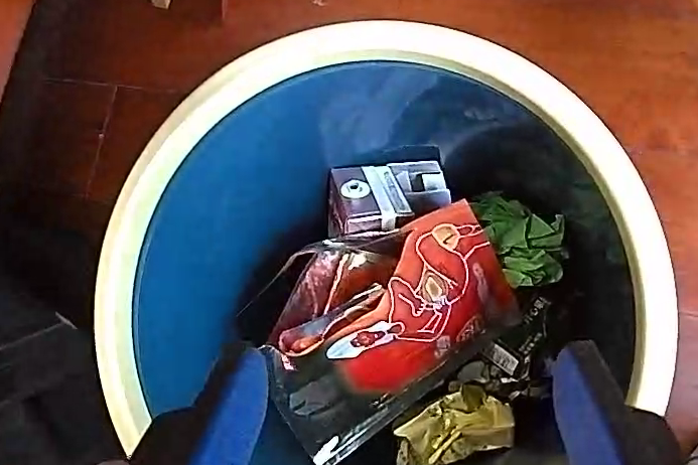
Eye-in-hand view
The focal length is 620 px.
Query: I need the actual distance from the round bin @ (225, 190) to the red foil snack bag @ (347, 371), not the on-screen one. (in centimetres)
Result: 11.3 cm
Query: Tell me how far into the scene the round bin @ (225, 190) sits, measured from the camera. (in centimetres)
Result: 29.8 cm
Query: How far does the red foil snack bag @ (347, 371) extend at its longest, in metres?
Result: 0.146 m
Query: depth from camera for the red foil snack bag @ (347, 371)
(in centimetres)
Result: 31.4 cm
